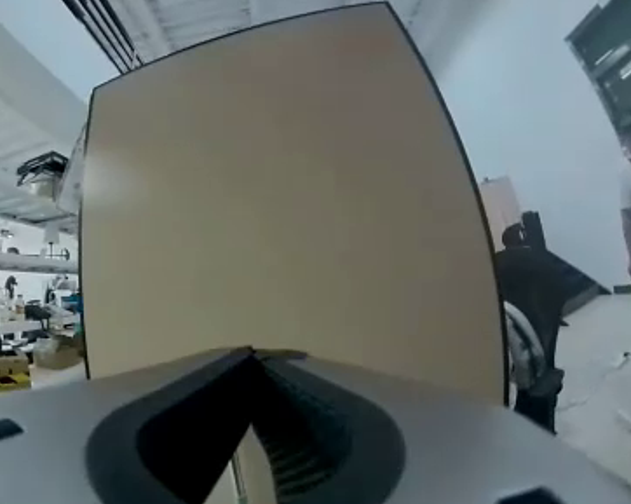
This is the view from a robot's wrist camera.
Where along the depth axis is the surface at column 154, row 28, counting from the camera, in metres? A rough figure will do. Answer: Looks like 3.52 metres.
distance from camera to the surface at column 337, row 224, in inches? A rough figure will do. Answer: About 20 inches.
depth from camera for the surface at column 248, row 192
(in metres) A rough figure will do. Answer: The surface at column 248, row 192 sits about 0.52 metres away.
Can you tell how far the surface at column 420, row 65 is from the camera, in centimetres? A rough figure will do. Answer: I'd say 51 centimetres.
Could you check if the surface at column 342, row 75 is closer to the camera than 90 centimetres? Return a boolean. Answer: true
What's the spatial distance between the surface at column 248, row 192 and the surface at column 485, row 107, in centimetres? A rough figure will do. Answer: Roughly 556 centimetres.
